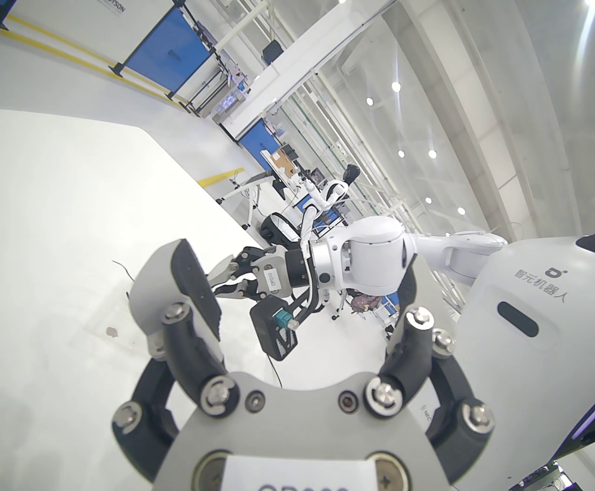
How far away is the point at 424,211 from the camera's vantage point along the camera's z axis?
5.62 m

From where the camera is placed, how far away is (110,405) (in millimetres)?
198

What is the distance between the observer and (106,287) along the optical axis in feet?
0.89

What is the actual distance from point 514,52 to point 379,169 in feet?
11.00

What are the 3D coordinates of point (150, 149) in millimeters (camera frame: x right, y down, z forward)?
(-433, -274, 611)

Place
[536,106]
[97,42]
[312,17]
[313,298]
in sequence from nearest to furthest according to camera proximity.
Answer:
[313,298] < [97,42] < [536,106] < [312,17]

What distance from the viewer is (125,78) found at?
8.510ft

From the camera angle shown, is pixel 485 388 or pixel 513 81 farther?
pixel 513 81

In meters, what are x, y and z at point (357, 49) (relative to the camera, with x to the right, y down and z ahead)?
(1.044, -3.828, 4.139)

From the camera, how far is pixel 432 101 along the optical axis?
3.87m

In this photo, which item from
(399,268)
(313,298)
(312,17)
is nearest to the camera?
(313,298)

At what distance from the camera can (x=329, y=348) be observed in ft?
7.89

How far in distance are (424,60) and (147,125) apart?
412.4cm

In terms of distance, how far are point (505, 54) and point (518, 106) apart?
2.407 feet

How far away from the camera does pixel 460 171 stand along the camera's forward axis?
4.49 metres

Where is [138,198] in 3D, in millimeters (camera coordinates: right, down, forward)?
(-331, -95, 433)

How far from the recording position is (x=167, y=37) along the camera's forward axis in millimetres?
2555

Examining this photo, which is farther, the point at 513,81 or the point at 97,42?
the point at 513,81

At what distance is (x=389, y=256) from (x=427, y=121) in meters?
5.16

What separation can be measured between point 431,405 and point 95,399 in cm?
48.3

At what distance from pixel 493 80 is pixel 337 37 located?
2498 millimetres

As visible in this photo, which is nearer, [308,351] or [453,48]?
[308,351]

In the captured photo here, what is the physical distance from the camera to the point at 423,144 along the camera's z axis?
462.6cm
